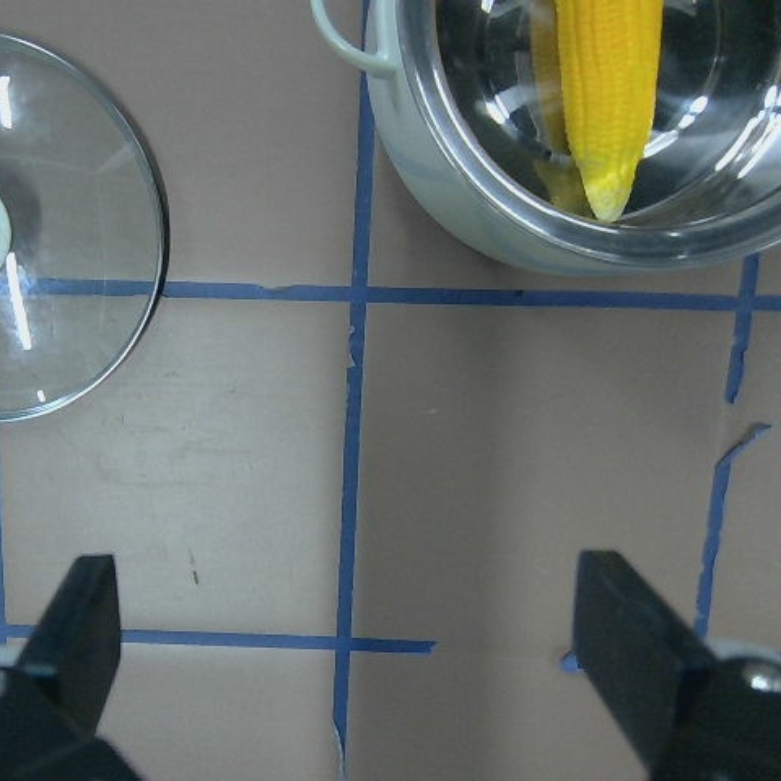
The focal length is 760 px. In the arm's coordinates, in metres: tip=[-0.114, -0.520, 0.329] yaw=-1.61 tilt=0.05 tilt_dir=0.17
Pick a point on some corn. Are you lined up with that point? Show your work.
Corn: at (607, 36)
Where the gripper would land: (325, 367)
Gap right in the picture ≈ 0.134 m
Gap up in the picture ≈ 0.169 m
Picture right, in the arm's axes = (cos(yaw), sin(yaw)) = (cos(-1.61), sin(-1.61)) = (-0.039, -0.999)
Picture up, in the arm's axes = (-sin(yaw), cos(yaw)) = (0.999, -0.039)
Move = gap right × picture right + gap up × picture up = 0.134 × (-0.039, -0.999) + 0.169 × (0.999, -0.039) = (0.164, -0.140) m
Goal = tip + move = (-0.114, -0.520) + (0.164, -0.140) = (0.050, -0.660) m
Distance to move = √(0.164² + (-0.140)²) = 0.216 m
Lined up (within 0.02 m)? 0.216 ≥ 0.02, so no
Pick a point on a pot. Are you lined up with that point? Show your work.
Pot: at (723, 218)
Where the gripper would land: (325, 367)
Gap right in the picture ≈ 0.180 m
Gap up in the picture ≈ 0.082 m
Picture right, in the arm's axes = (cos(yaw), sin(yaw)) = (cos(-1.61), sin(-1.61)) = (-0.039, -0.999)
Picture up, in the arm's axes = (-sin(yaw), cos(yaw)) = (0.999, -0.039)
Move = gap right × picture right + gap up × picture up = 0.180 × (-0.039, -0.999) + 0.082 × (0.999, -0.039) = (0.075, -0.183) m
Goal = tip + move = (-0.114, -0.520) + (0.075, -0.183) = (-0.039, -0.703) m
Distance to move = √(0.075² + (-0.183)²) = 0.198 m
Lined up (within 0.02 m)? 0.198 ≥ 0.02, so no
